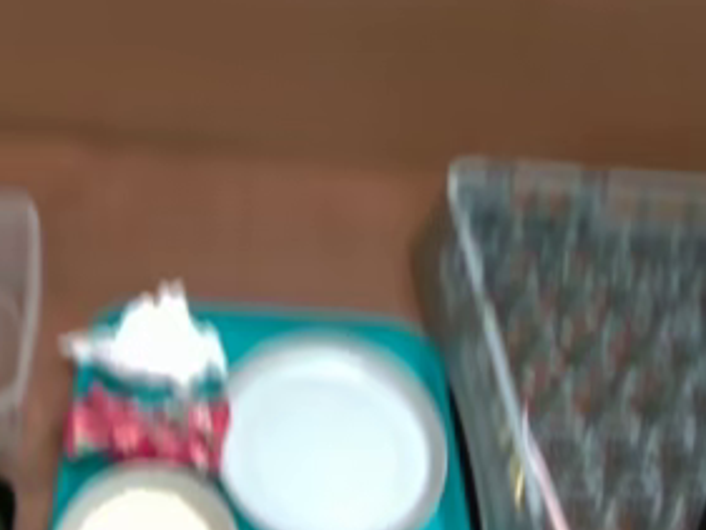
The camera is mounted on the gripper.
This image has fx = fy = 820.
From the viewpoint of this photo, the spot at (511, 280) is 79.7 cm away.
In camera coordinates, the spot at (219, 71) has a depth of 78.0 cm.
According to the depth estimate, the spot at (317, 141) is 86.5 cm from the camera.
